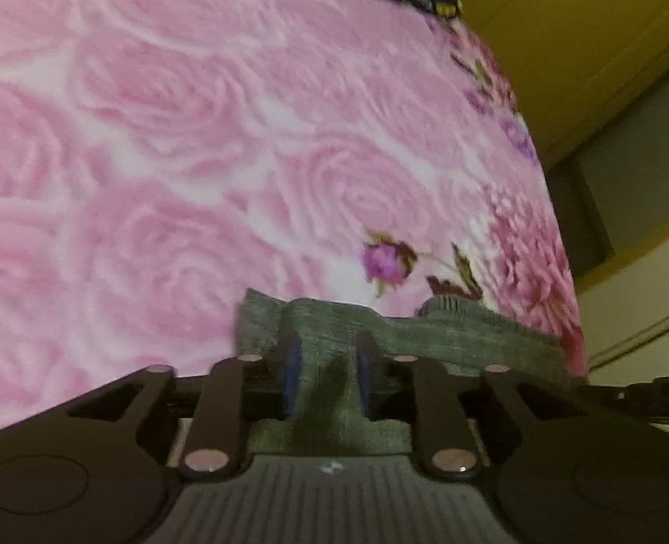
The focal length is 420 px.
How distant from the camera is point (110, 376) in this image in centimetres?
15.4

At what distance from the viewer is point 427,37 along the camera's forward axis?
582mm

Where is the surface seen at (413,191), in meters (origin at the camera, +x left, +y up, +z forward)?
(-0.063, 0.064, 0.330)

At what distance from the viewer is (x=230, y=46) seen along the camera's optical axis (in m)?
0.30

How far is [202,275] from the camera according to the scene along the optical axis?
0.653 ft

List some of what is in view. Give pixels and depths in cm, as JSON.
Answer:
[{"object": "pink rose-patterned blanket", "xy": [142, 131], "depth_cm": 21.6}, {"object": "grey knitted garment", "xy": [453, 329], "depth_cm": 23.4}]

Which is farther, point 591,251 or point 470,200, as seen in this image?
point 591,251

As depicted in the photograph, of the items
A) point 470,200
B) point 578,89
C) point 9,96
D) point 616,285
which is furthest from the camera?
point 578,89

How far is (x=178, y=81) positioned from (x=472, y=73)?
53.0cm

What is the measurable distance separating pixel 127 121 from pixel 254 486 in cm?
22.4

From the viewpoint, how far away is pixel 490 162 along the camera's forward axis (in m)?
0.45

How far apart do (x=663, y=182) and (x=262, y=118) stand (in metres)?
2.85

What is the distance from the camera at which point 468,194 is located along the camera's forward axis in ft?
1.25

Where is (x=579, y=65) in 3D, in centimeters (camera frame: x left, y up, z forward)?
(-103.3, 83.5, 138.5)

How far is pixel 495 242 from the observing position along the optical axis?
1.201 ft

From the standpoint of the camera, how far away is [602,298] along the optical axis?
1218 millimetres

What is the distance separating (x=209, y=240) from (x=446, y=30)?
681mm

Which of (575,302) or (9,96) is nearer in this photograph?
(9,96)
